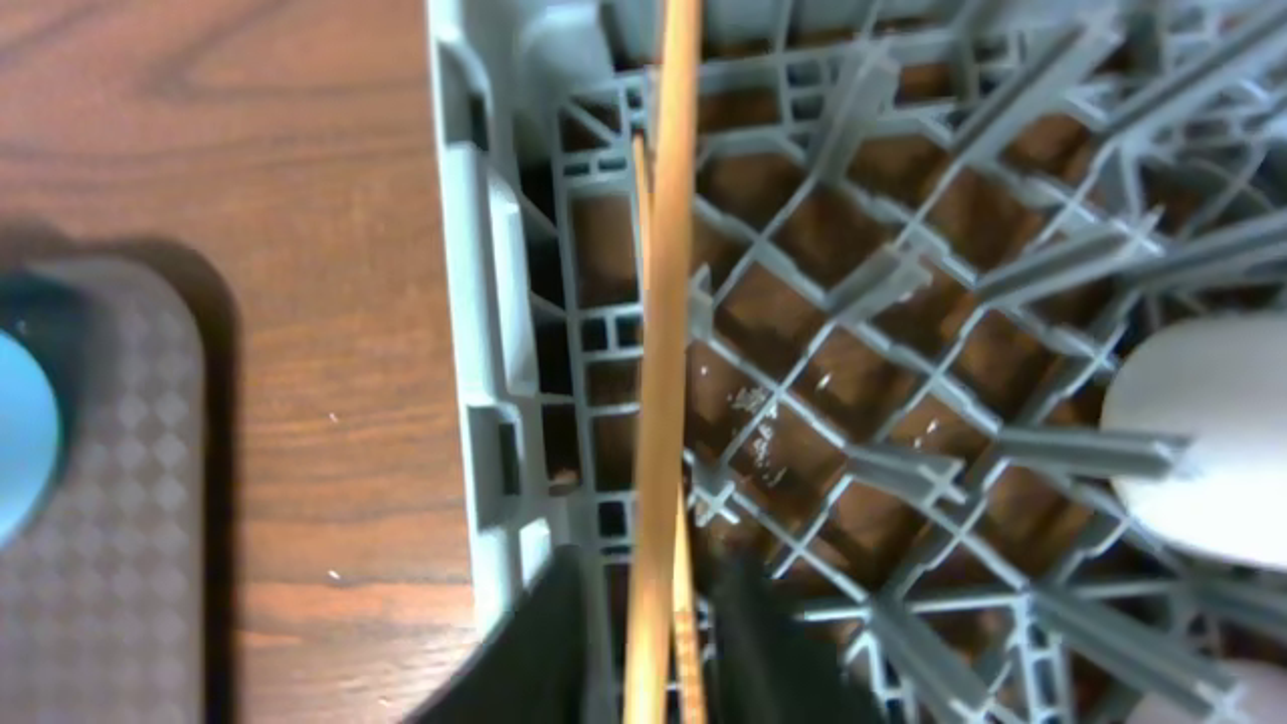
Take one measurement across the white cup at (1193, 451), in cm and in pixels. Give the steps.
Physical size ≈ 6.8 cm
Edges: (1193, 320), (1193, 552)
Size in pixels = 552 − 320 = 232 px
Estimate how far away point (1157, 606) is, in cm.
21.5
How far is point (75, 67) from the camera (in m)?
0.285
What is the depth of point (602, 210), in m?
0.247
